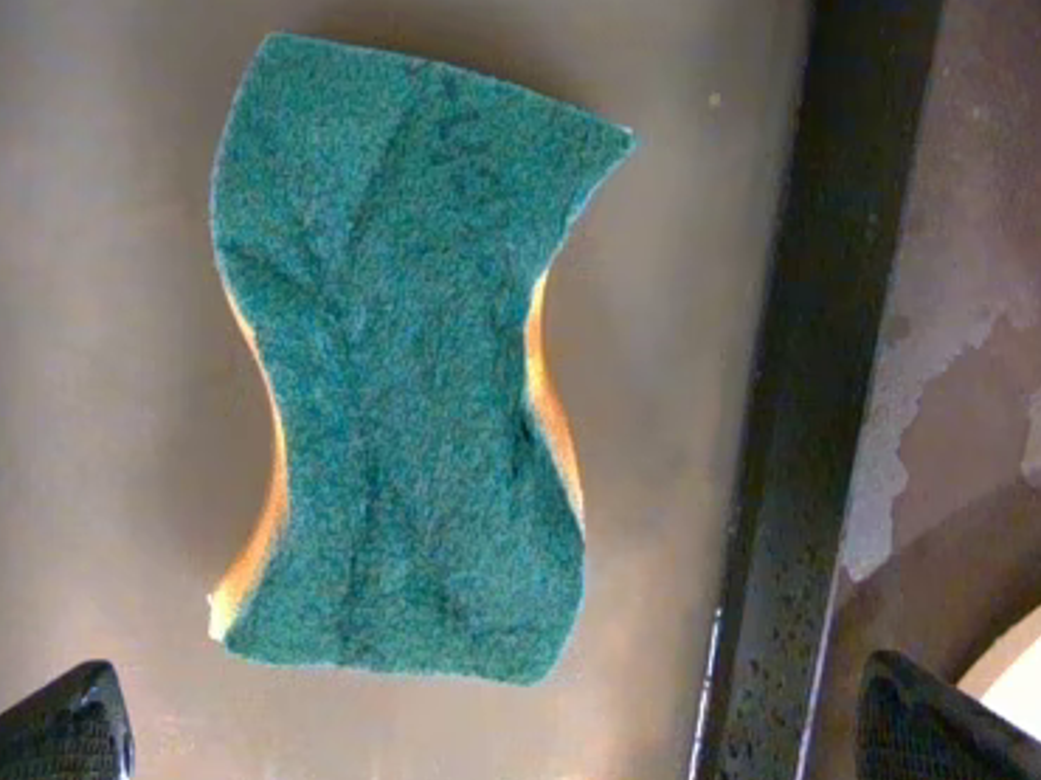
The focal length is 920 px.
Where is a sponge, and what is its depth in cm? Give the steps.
Location: (412, 175)
Edge pixels: (365, 668), (433, 63)
Apparent span = √((433 - 365)² + (668 - 63)²) = 609 px
True span ≈ 11.2 cm
Depth = focal length × true span / apparent span = 920 × 11.2 / 609 = 16.9 cm
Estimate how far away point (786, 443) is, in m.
0.196
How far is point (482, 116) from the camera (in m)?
0.158
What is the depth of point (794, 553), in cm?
19.1
